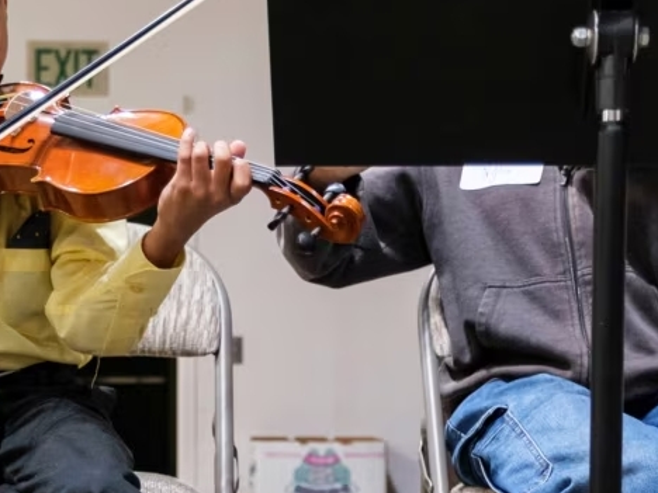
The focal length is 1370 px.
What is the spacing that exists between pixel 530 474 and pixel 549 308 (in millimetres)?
250

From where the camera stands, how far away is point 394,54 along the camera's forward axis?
107 cm

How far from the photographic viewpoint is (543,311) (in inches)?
61.8

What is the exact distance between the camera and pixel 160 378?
4.44m

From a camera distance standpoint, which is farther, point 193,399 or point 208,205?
point 193,399

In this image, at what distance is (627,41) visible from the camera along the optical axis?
3.37ft

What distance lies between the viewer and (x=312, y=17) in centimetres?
106

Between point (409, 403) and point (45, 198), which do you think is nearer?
point (45, 198)

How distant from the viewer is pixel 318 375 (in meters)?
3.90

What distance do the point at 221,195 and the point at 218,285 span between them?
508 mm

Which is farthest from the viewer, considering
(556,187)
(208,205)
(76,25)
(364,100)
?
(76,25)

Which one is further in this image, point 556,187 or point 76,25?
point 76,25

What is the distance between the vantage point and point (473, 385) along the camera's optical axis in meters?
1.61

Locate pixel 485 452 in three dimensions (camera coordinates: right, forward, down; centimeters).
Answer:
(17, 148, 22)

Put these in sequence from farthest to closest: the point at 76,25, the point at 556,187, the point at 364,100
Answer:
the point at 76,25, the point at 556,187, the point at 364,100

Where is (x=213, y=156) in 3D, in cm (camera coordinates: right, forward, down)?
(-11, 135, -9)

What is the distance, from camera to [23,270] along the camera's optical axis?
5.12ft

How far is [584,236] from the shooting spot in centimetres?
158

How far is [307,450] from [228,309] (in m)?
1.87

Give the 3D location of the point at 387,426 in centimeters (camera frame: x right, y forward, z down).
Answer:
(16, 389, 51)

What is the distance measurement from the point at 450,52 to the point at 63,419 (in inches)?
25.9

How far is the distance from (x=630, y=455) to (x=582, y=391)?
6.5 inches

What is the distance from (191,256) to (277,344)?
2010 mm
